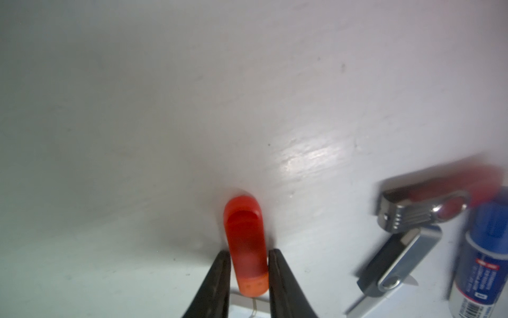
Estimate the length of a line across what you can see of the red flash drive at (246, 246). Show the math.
Actual span ≈ 1.6 cm
Edges: (229, 249), (265, 243)
Span in the image = √((265 − 229)² + (249 − 243)²) = 36 px
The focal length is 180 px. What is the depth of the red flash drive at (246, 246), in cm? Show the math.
Distance from the camera = focal length × actual span / span in the image = 180 × 1.6 / 36 = 8.0 cm
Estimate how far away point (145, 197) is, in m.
0.071
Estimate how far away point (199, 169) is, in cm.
6.8
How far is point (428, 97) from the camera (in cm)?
6.2
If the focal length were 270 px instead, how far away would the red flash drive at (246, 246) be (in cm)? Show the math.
Distance from the camera = focal length × actual span / span in the image = 270 × 1.6 / 36 = 12.0 cm
